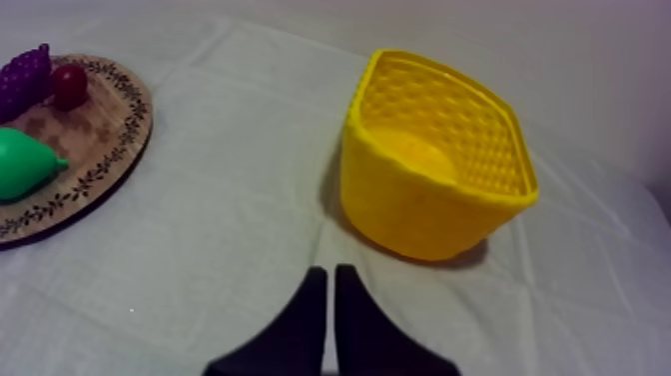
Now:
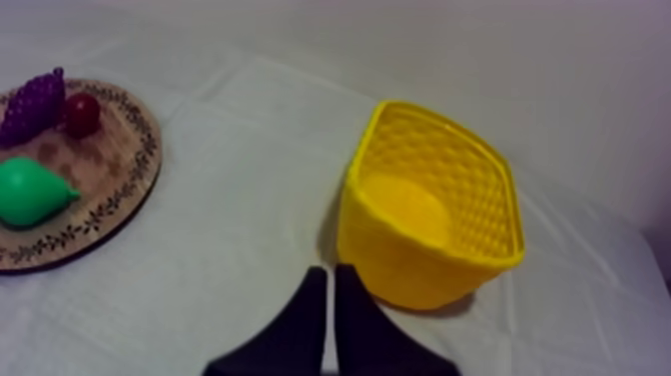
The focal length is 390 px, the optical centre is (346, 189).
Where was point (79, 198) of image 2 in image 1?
[67, 167]
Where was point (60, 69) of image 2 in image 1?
[46, 45]
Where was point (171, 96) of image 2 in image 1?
[160, 64]
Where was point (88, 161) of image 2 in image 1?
[76, 131]
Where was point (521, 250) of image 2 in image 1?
[535, 190]
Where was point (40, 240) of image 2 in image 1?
[27, 211]
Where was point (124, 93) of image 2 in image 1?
[112, 64]
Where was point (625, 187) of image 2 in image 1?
[628, 140]
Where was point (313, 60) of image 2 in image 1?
[303, 23]
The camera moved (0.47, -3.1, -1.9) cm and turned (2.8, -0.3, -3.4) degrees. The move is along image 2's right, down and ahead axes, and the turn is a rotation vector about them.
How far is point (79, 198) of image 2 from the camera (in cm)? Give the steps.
In image 1: (67, 167)
Lens distortion: too large to triangulate
Depth ≈ 32.3 cm
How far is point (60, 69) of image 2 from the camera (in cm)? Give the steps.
In image 1: (46, 45)
Lens distortion: too large to triangulate
Depth ≈ 38.1 cm
